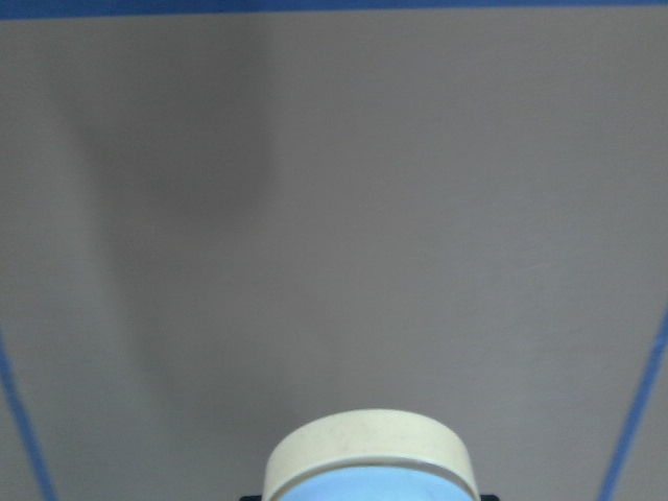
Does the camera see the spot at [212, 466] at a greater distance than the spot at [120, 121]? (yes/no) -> Yes
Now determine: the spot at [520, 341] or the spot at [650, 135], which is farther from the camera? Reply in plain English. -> The spot at [520, 341] is deeper.
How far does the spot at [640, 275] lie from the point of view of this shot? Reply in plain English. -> The camera is 271 mm from the spot at [640, 275].
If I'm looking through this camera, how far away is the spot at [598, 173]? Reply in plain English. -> It's roughly 247 mm from the lens.
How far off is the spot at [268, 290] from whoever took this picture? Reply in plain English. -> I'd estimate 278 mm.
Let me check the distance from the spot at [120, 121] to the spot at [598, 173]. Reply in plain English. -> It comes to 241 mm.
